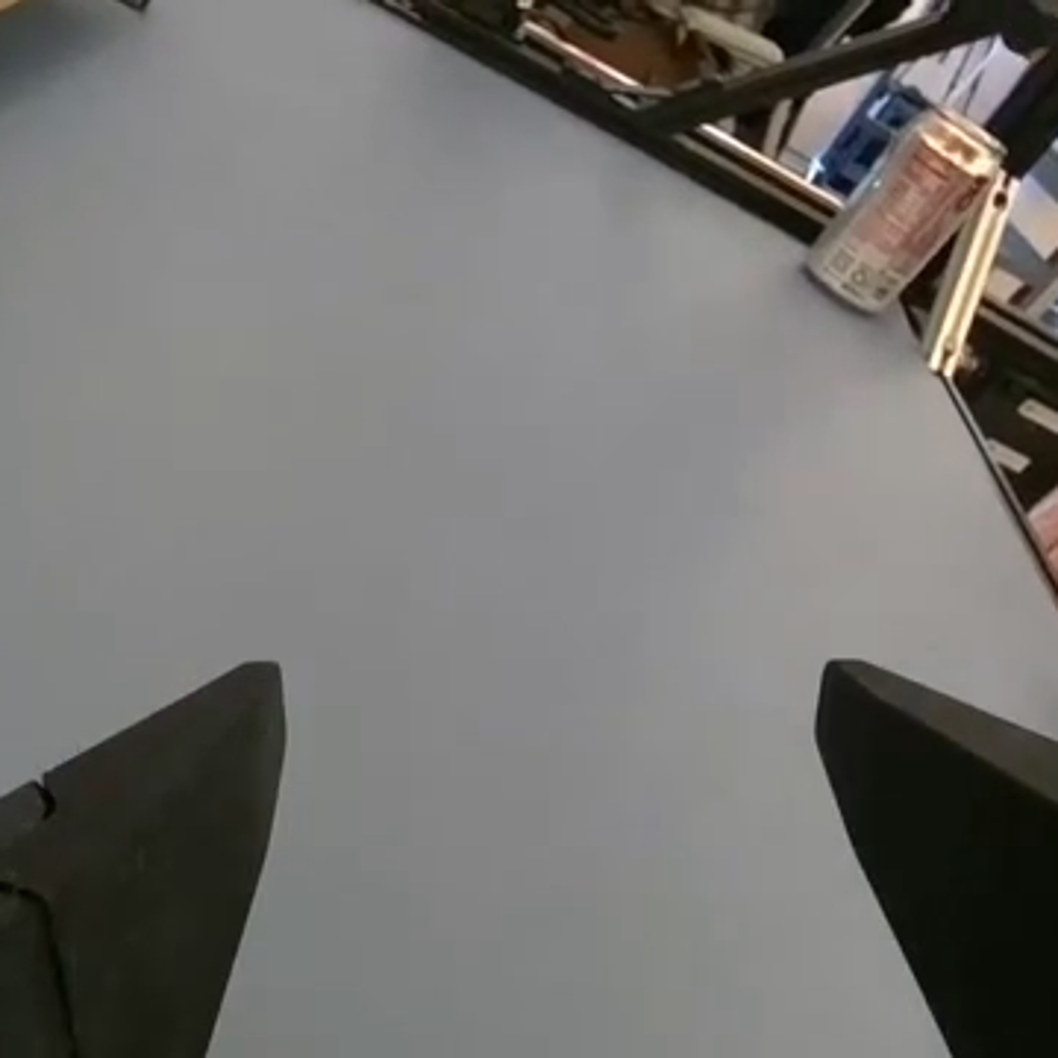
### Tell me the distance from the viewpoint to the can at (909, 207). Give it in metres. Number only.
0.594

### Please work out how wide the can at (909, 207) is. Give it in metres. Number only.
0.066

